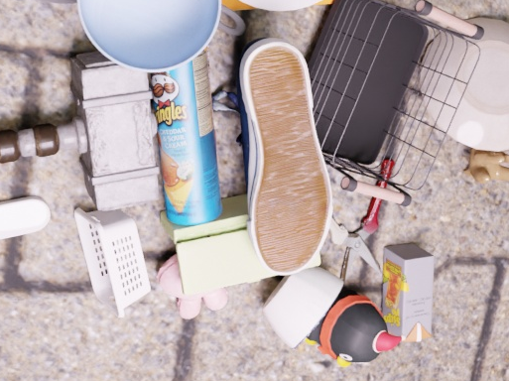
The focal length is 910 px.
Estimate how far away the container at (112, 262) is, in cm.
111.3
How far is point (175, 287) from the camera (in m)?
1.16
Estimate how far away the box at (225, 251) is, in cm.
115.0
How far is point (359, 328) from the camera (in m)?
1.21
